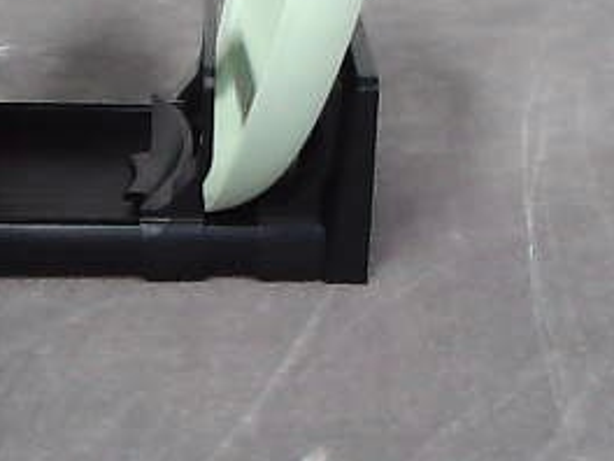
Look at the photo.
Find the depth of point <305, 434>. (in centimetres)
31.4
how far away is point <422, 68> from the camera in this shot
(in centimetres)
56.5
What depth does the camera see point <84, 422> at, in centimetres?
31.5
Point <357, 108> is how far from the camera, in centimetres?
34.9
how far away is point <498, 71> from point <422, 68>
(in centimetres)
4.1
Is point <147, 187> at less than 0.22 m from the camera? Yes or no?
No
